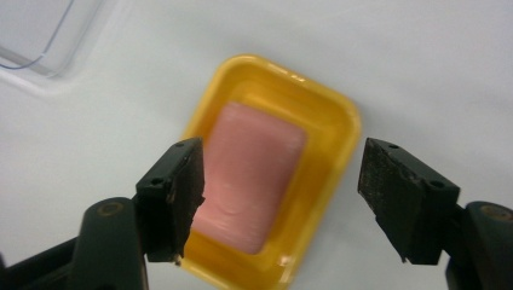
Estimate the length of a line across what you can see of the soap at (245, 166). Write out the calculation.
Physical size ~ 7.6 cm
Opposite edges: (216, 239), (267, 114)
Size in pixels = sqrt((267 - 216)**2 + (239 - 114)**2) = 135 px
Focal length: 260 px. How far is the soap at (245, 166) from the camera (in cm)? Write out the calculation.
Depth = focal length * physical size / size in pixels = 260 * 7.6 / 135 = 14.6 cm
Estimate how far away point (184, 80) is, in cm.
19.5
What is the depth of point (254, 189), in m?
0.145
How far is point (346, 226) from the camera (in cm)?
18.0
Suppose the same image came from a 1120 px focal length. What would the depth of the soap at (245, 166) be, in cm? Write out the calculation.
Depth = focal length * physical size / size in pixels = 1120 * 7.6 / 135 = 63.1 cm
